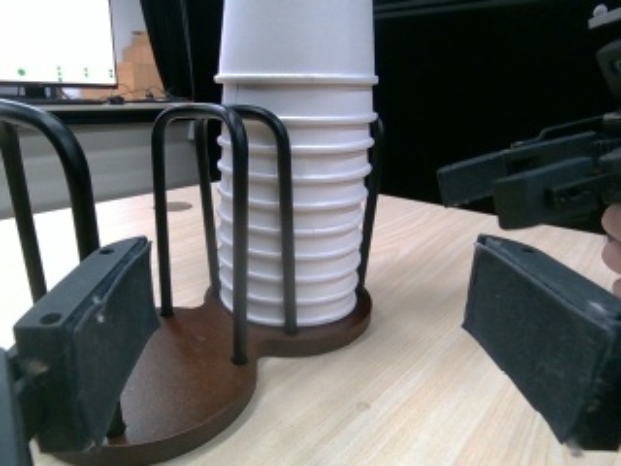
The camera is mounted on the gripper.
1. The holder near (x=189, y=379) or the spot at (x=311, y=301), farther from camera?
The spot at (x=311, y=301).
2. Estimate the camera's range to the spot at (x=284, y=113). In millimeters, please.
About 200 mm.
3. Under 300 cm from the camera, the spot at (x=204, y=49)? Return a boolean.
True
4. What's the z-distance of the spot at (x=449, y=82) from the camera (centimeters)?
About 71.2 cm.
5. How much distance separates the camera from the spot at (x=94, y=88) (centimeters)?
About 165.2 cm.
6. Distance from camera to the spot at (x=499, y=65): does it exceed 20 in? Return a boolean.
True
